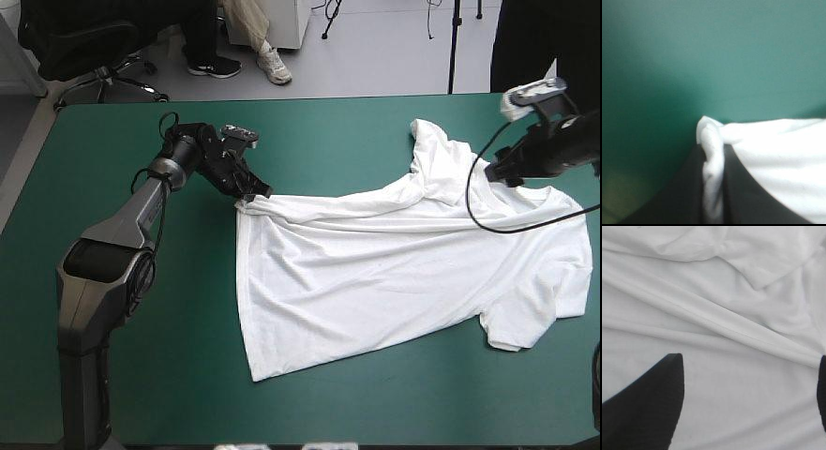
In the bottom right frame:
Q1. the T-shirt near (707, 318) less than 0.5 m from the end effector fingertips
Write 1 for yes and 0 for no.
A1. 1

